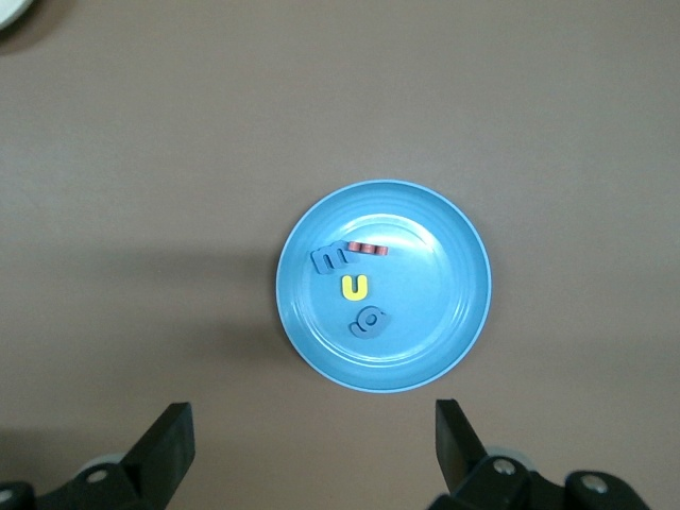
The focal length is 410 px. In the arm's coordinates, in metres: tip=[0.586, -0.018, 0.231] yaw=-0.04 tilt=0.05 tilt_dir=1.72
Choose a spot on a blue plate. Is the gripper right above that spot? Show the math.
Blue plate: at (393, 339)
Spot straight below the gripper: (330, 302)
Offset right in the image ~ 0.061 m
Offset up in the image ~ -0.037 m
Image right, in the arm's axes = (cos(yaw), sin(yaw)) = (cos(-0.04), sin(-0.04)) = (0.999, -0.040)
Image up, in the arm's axes = (-sin(yaw), cos(yaw)) = (0.040, 0.999)
Move = offset right * image right + offset up * image up = 0.061 * (0.999, -0.040) + (-0.037) * (0.040, 0.999) = (0.059, -0.039) m
Target = tip + move = (0.586, -0.018) + (0.059, -0.039) = (0.645, -0.057) m
Distance to move = sqrt(0.059**2 + (-0.039)**2) = 0.071 m
Lined up (within 0.02 m)? 0.071 >= 0.02, so no
